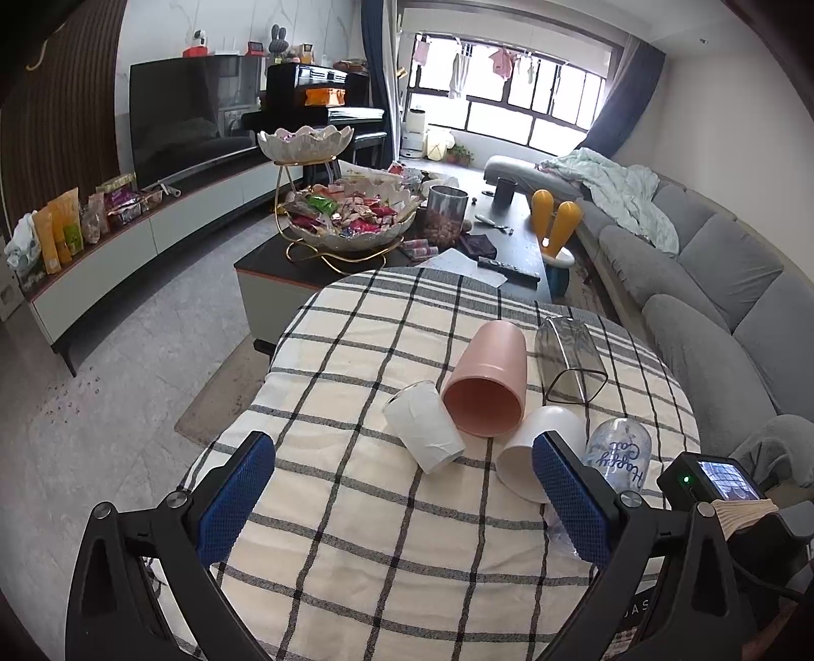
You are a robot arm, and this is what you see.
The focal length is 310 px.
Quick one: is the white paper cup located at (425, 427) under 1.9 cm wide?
no
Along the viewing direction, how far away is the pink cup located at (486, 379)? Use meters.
That's 0.262 m.
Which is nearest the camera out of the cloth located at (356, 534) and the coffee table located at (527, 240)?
Should be the cloth.
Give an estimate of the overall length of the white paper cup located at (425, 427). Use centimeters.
Probably 6.9 cm.
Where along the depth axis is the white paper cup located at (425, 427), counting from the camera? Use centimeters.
It's 23.6 cm away.
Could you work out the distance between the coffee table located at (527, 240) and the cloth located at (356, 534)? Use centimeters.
About 95.9 cm.
